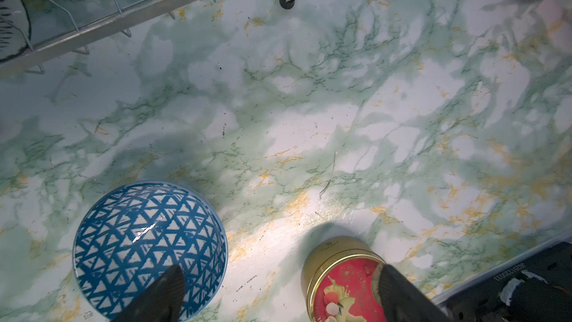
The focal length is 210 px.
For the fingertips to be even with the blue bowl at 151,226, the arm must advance 8.6 centimetres.
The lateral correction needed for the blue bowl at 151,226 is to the left.
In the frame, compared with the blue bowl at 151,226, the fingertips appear lower.
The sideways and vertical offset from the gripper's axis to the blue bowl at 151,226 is 11.7 centimetres to the left and 5.7 centimetres down.
